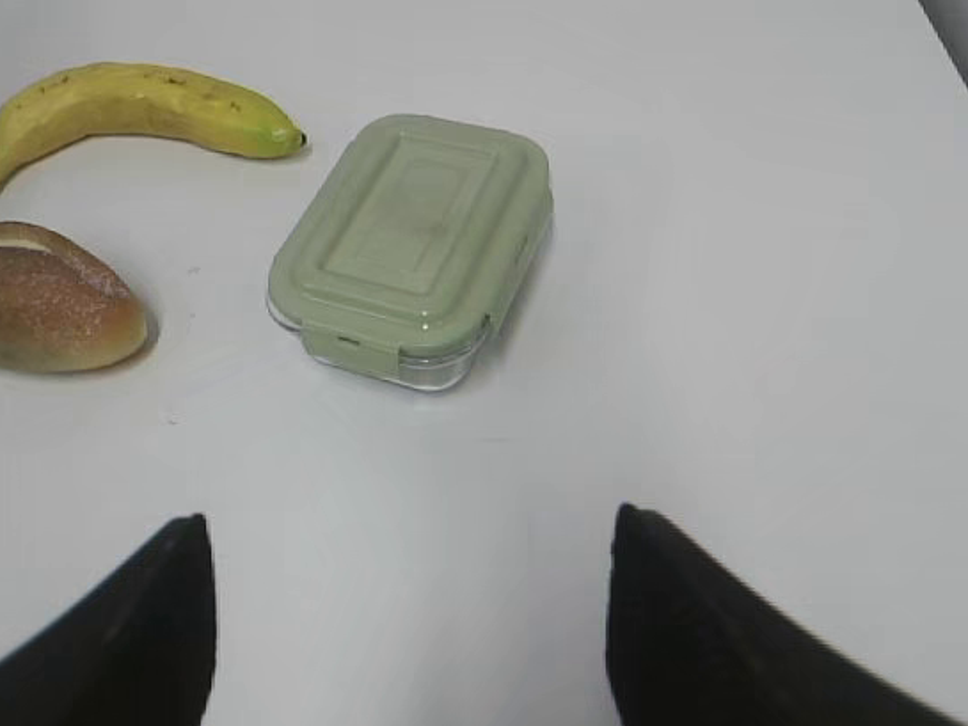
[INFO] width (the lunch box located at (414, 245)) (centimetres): 10.6
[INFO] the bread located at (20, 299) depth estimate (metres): 0.391
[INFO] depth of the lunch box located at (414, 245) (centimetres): 38.5
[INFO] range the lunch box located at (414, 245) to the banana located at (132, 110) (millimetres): 235
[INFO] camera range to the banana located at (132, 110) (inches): 20.3
